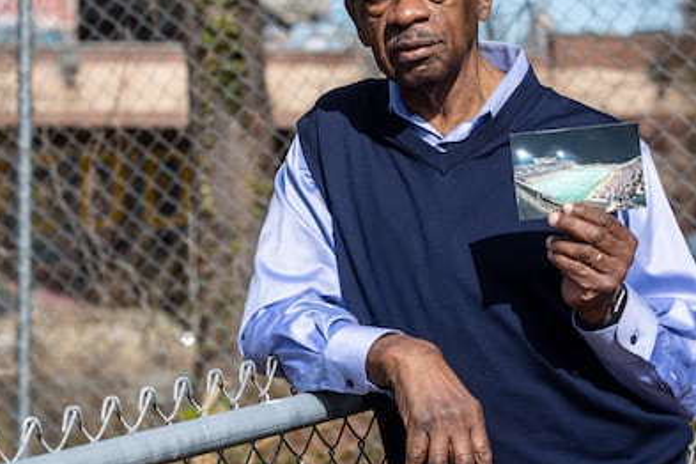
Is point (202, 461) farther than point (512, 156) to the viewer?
Yes

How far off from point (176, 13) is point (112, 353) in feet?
4.95

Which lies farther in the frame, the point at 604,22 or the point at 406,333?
the point at 604,22

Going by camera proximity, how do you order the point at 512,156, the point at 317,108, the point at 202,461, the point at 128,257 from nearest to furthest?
1. the point at 512,156
2. the point at 317,108
3. the point at 202,461
4. the point at 128,257

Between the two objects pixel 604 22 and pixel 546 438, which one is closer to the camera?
pixel 546 438

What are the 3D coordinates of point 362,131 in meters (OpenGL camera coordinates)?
(0.02, 0.17, -2.39)

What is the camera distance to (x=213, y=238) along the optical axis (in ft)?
18.4

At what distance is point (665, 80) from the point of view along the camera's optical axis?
16.5ft

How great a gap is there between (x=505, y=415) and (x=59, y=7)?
4.86m

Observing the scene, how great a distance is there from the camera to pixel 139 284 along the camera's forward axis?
593 cm

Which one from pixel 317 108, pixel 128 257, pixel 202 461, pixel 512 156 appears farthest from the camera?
pixel 128 257

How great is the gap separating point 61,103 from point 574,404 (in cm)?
491

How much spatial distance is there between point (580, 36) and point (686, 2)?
0.39 metres

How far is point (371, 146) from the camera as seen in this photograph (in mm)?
2364

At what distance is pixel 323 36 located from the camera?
5.65 meters

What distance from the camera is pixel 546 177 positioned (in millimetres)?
2008

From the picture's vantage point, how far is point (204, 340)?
18.2ft

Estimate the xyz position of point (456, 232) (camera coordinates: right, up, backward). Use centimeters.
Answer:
(17, 0, -222)

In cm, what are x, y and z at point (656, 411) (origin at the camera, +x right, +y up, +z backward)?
(51, -30, -230)

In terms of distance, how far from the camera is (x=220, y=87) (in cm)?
568

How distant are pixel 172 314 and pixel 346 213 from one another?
3.73 metres

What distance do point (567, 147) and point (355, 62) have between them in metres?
3.52

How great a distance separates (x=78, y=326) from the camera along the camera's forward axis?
618 cm
